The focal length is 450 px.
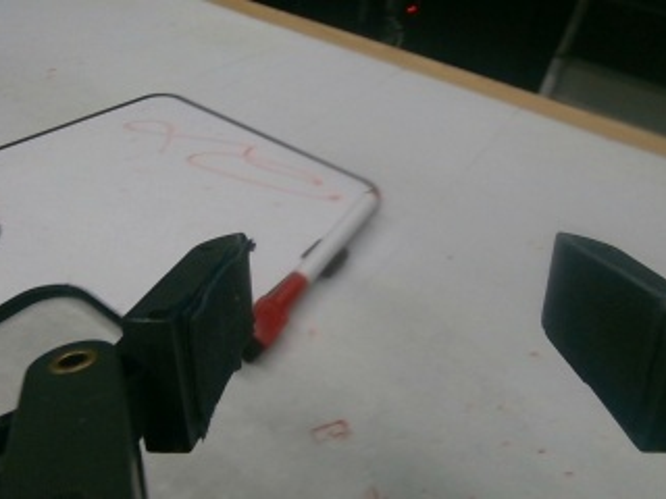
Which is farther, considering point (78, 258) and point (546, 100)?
point (546, 100)

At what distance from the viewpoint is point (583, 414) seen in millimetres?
180

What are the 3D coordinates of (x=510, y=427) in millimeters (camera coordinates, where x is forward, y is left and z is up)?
(175, -71, -71)

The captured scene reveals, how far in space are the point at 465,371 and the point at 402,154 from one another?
0.178 metres

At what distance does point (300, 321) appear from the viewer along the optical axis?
0.679ft

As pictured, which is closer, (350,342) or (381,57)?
(350,342)

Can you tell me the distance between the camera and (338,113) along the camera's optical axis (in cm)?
36.2

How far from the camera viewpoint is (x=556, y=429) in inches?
6.90

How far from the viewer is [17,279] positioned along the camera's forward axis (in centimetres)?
20.9

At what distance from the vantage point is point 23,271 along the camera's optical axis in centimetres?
21.2

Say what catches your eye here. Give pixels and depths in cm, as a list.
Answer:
- red cap [277,302]: 20.0 cm
- marker [334,250]: 23.7 cm

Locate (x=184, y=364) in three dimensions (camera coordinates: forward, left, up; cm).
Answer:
(7.2, 2.3, -1.8)

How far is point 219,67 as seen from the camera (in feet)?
1.338

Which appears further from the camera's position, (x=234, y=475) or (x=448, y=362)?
(x=448, y=362)

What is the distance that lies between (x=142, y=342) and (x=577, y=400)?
0.601ft

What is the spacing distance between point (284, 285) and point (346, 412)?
0.211 ft

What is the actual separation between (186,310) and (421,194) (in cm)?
23.6

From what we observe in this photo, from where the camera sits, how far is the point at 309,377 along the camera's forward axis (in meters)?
0.186
